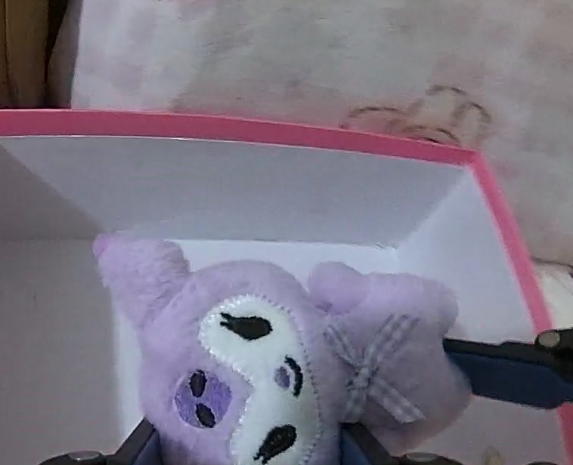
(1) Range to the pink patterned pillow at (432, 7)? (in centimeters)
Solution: 25.7
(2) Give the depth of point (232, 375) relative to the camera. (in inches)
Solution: 5.3
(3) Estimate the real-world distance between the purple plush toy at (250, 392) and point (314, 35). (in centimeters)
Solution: 18.1
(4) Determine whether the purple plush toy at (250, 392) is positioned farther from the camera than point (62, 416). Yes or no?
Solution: No
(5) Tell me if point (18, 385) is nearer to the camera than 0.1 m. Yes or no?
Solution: No
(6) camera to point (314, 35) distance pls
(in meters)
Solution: 0.255
